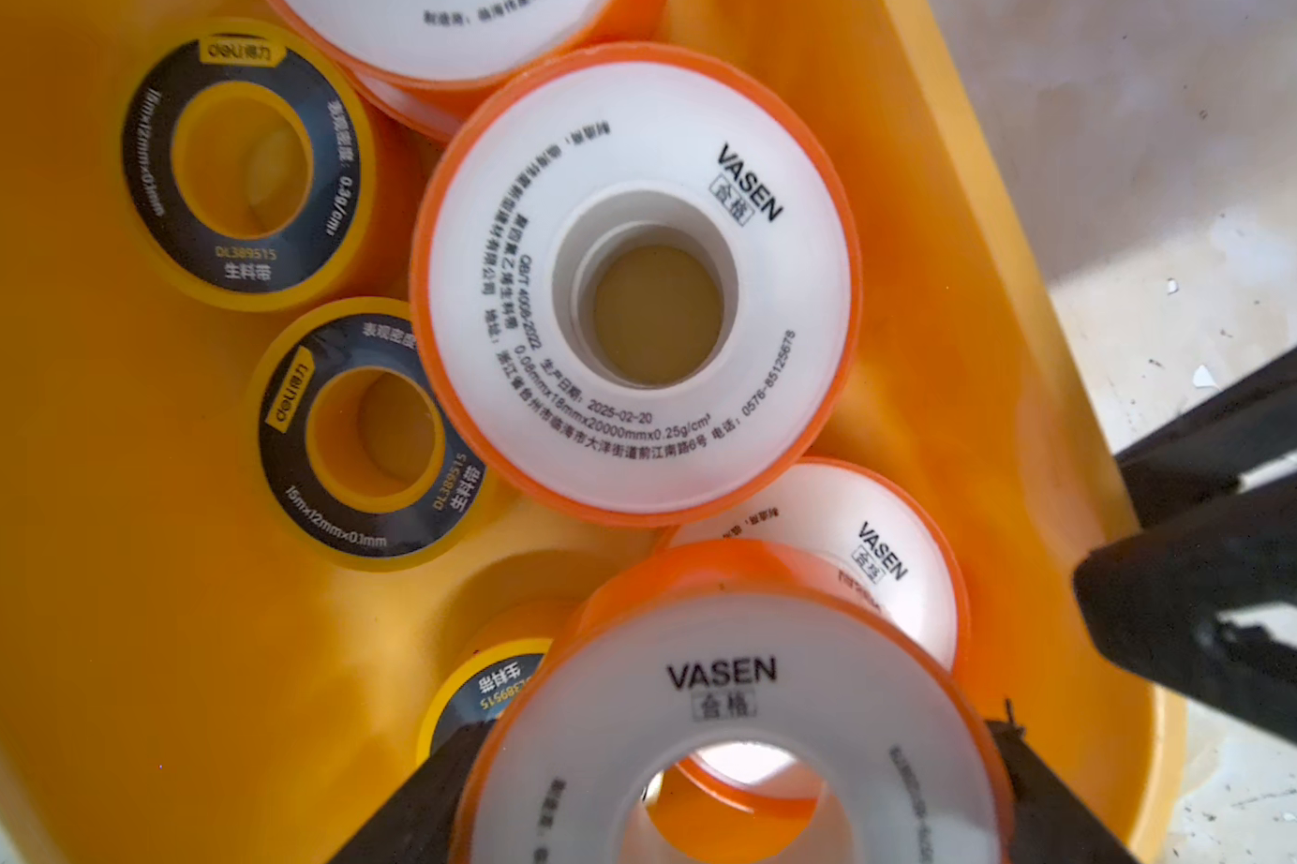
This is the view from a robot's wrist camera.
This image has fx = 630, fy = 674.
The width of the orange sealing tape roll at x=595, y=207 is 7 centimeters.
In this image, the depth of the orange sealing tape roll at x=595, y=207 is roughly 10 centimeters.
